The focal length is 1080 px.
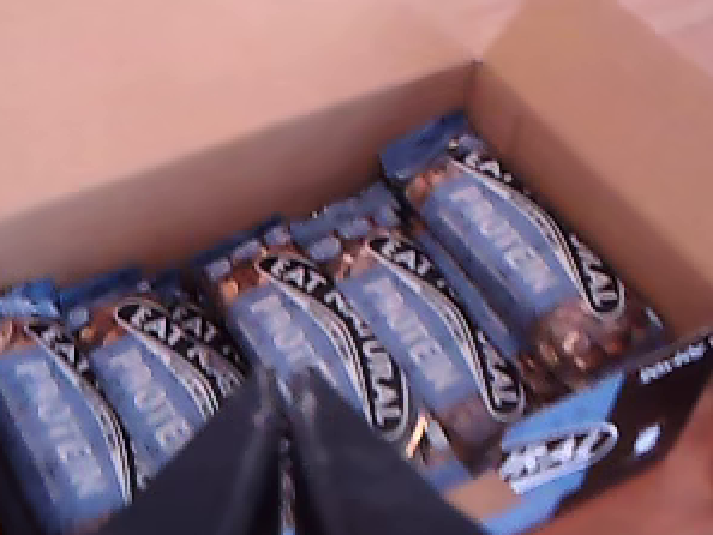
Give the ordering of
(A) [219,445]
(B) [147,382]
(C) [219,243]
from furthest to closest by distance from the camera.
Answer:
1. (C) [219,243]
2. (B) [147,382]
3. (A) [219,445]

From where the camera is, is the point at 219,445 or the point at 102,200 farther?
the point at 102,200

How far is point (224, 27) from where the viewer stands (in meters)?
0.393

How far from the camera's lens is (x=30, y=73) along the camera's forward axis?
0.366 metres

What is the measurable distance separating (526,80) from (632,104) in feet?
0.147

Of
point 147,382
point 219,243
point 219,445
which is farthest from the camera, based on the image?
point 219,243

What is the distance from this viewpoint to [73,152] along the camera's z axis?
36.6 centimetres

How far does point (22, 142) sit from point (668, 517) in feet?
0.856

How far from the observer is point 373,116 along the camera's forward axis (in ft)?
1.370

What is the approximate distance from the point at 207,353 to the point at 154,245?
0.051m

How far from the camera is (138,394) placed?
372 mm

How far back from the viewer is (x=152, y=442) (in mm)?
362

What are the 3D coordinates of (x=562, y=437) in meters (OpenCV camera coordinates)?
(0.062, 0.051, 0.344)

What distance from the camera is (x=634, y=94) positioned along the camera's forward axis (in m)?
0.381

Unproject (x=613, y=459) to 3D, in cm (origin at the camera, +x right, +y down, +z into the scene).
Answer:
(8.5, 6.4, 38.4)

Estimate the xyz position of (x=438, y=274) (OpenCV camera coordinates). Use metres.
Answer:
(0.030, 0.002, 0.415)

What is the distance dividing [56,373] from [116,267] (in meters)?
0.061

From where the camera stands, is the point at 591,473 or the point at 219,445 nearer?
the point at 219,445

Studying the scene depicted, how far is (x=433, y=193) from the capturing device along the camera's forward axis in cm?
42.0

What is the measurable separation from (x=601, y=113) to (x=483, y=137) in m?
0.060

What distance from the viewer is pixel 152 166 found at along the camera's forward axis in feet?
1.231

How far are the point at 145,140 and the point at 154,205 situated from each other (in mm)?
28
